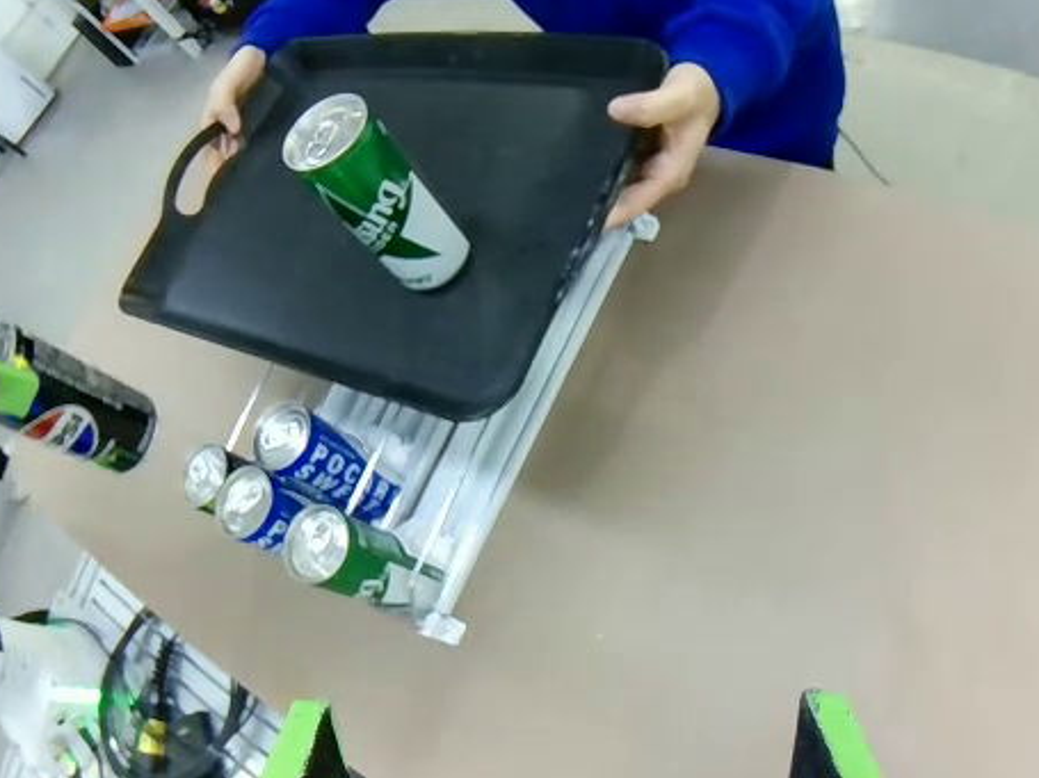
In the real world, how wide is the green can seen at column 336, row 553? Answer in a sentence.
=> Measured across, the green can seen at column 336, row 553 comes to 48 millimeters.
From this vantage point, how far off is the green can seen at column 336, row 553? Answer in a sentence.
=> Seen from the camera, the green can seen at column 336, row 553 lies at a depth of 503 millimeters.
